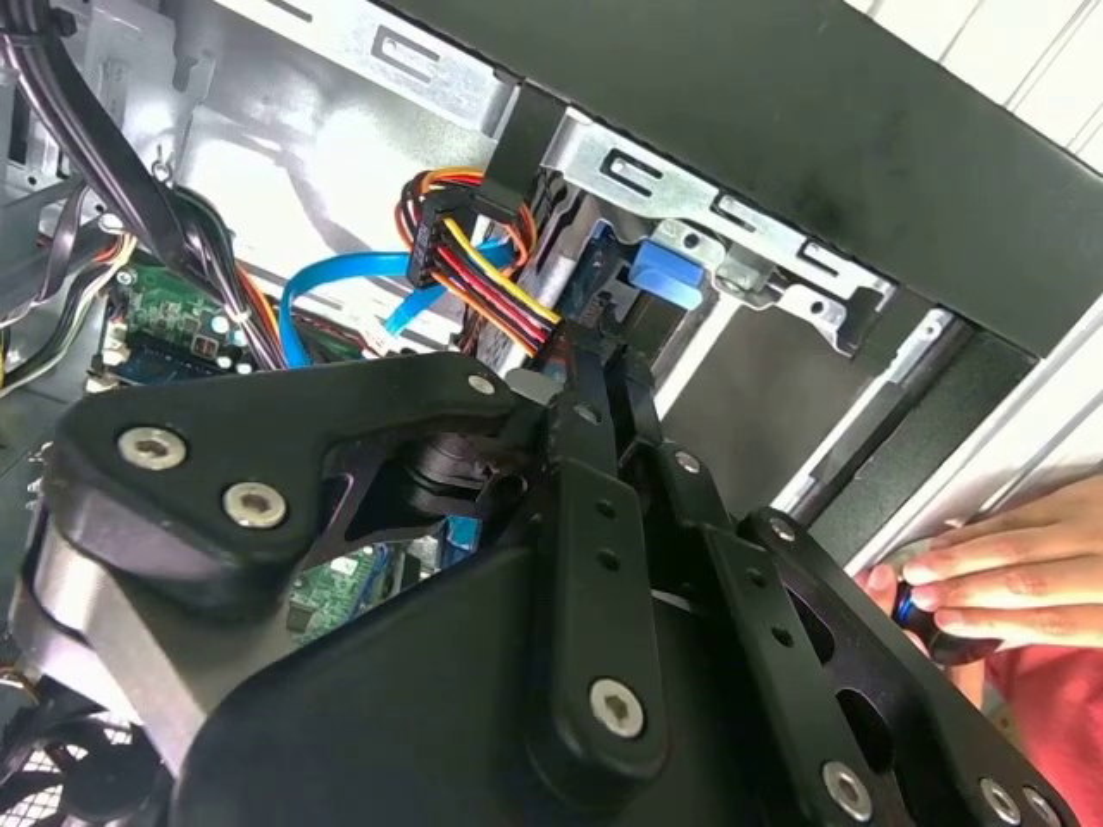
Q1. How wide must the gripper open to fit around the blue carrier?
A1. 0.011 meters

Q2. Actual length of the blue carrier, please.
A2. 0.018 meters

